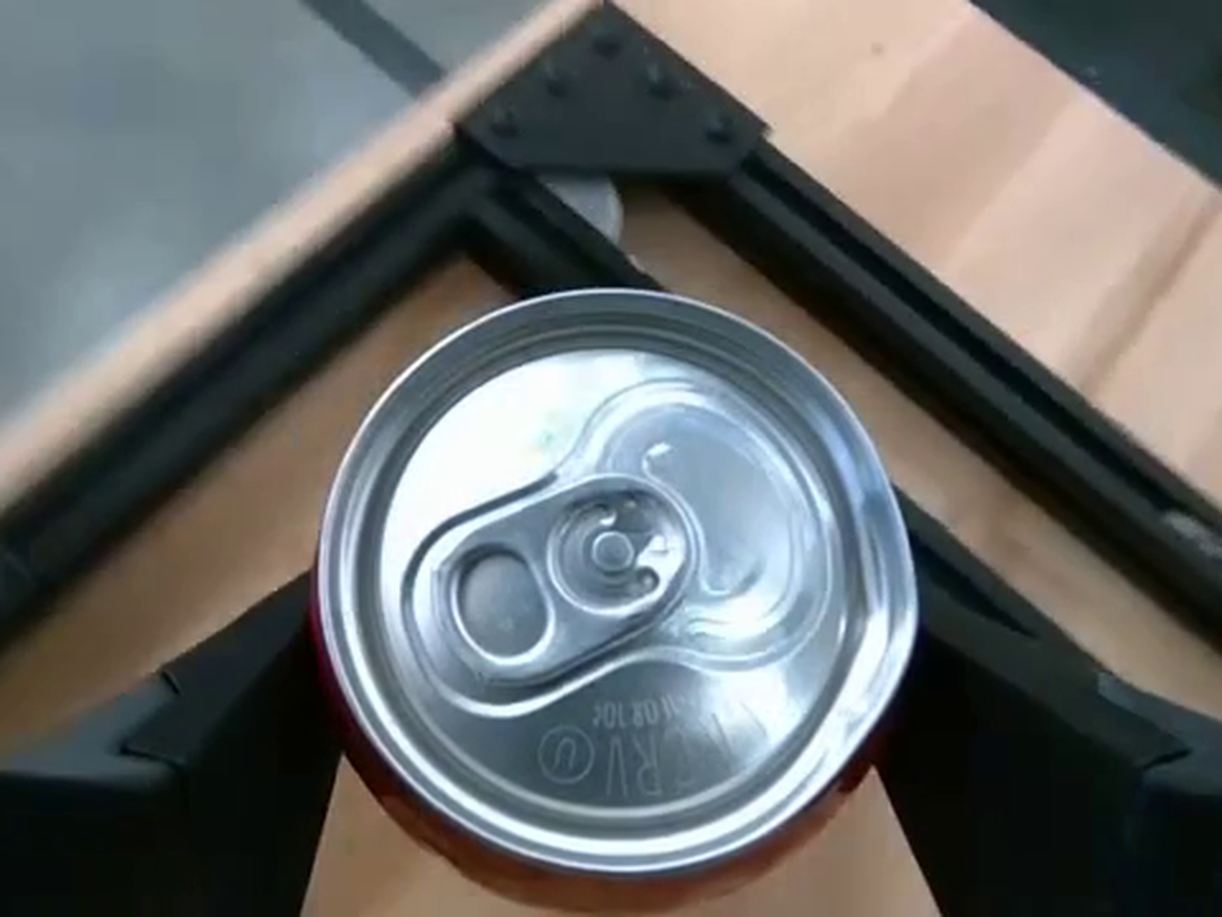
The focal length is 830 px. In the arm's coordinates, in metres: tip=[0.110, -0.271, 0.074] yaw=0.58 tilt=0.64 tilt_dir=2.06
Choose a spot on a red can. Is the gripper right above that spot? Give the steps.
Red can: at (612, 574)
Going straight down, the gripper lands at: (617, 597)
Gap right in the picture: about -0.006 m
Gap up in the picture: about -0.001 m
Picture right, in the arm's axes = (cos(yaw), sin(yaw)) = (cos(0.58), sin(0.58)) = (0.836, 0.548)
Picture up, in the arm's axes = (-sin(yaw), cos(yaw)) = (-0.548, 0.836)
Move = gap right * picture right + gap up * picture up = -0.006 * (0.836, 0.548) + (-0.001) * (-0.548, 0.836) = (-0.004, -0.004) m
Target = tip + move = (0.110, -0.271) + (-0.004, -0.004) = (0.106, -0.275) m
Distance to move = sqrt((-0.004)^2 + (-0.004)^2) = 0.006 m
Lined up (within 0.02 m)? 0.006 < 0.02, so yes
